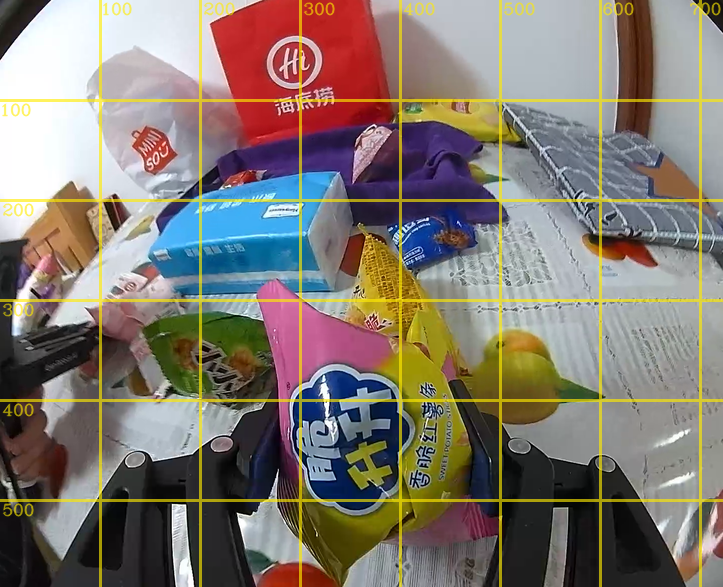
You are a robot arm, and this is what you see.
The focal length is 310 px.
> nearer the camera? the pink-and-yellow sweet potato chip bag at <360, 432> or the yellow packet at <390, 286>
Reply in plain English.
The pink-and-yellow sweet potato chip bag is closer to the camera.
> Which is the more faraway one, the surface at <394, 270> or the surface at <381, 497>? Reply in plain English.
It's the surface at <394, 270>.
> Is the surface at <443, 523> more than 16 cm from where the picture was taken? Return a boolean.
false
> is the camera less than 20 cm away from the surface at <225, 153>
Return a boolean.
false
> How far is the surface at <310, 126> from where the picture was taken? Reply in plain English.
I'd estimate 41.1 cm.
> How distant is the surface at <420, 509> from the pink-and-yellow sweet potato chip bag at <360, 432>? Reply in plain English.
Approximately 2.7 cm.
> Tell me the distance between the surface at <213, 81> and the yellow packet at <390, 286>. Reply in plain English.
Somewhere around 61.2 cm.
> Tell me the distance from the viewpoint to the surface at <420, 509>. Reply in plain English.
Roughly 6.5 cm from the viewpoint.
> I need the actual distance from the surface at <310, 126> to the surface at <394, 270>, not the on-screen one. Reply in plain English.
Looks like 36.4 cm.
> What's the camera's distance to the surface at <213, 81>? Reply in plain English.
Roughly 45.7 cm.
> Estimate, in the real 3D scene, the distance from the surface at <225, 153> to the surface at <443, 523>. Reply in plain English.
About 55.5 cm.
